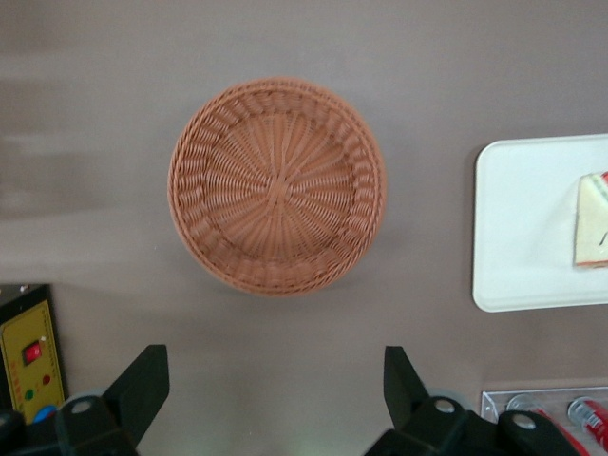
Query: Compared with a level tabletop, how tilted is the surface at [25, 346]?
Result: 88°.
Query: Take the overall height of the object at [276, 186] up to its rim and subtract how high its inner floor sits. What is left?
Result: 1.8 inches.
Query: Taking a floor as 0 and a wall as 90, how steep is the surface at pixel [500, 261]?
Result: 0°.
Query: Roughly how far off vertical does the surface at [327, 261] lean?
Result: 34°.
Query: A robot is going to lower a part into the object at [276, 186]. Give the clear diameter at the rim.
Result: 10.8 inches.
